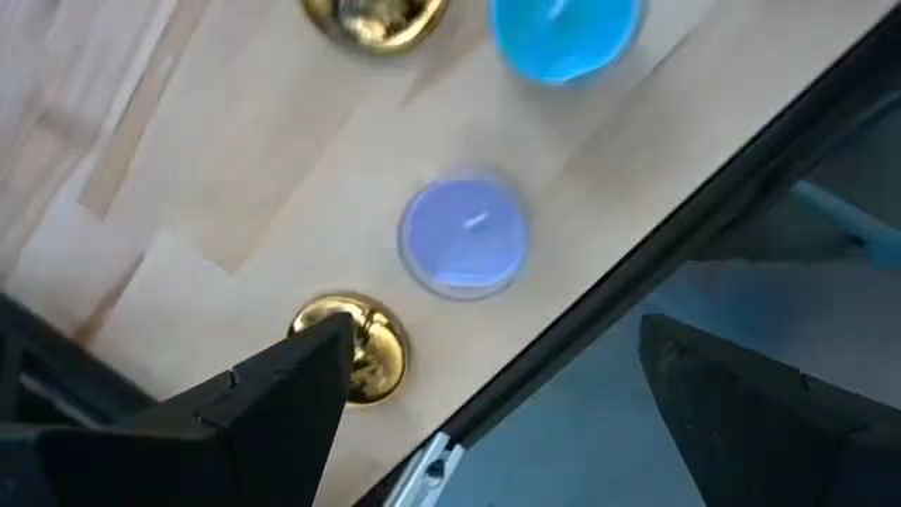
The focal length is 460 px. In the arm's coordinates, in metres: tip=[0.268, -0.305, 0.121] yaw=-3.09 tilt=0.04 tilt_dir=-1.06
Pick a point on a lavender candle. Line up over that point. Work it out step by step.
Lavender candle: at (465, 237)
Where the gripper would land: (483, 244)
Gap right in the picture ≈ -0.008 m
Gap up in the picture ≈ 0.002 m
Picture right, in the arm's axes = (cos(yaw), sin(yaw)) = (cos(-3.09), sin(-3.09)) = (-0.999, -0.052)
Picture up, in the arm's axes = (-sin(yaw), cos(yaw)) = (0.052, -0.999)
Move = gap right × picture right + gap up × picture up = -0.008 × (-0.999, -0.052) + 0.002 × (0.052, -0.999) = (0.008, -0.002) m
Target = tip + move = (0.268, -0.305) + (0.008, -0.002) = (0.276, -0.307) m
Length of the move = √(0.008² + (-0.002)²) = 0.008 m
Lined up before moving (within 0.02 m)? 0.008 < 0.02, so yes
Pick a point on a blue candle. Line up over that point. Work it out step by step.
Blue candle: at (566, 31)
Where the gripper would land: (483, 244)
Gap right in the picture ≈ 0.027 m
Gap up in the picture ≈ 0.078 m
Picture right, in the arm's axes = (cos(yaw), sin(yaw)) = (cos(-3.09), sin(-3.09)) = (-0.999, -0.052)
Picture up, in the arm's axes = (-sin(yaw), cos(yaw)) = (0.052, -0.999)
Move = gap right × picture right + gap up × picture up = 0.027 × (-0.999, -0.052) + 0.078 × (0.052, -0.999) = (-0.023, -0.079) m
Target = tip + move = (0.268, -0.305) + (-0.023, -0.079) = (0.245, -0.384) m
Length of the move = √((-0.023)² + (-0.079)²) = 0.082 m
Lined up before moving (within 0.02 m)? 0.082 ≥ 0.02, so no
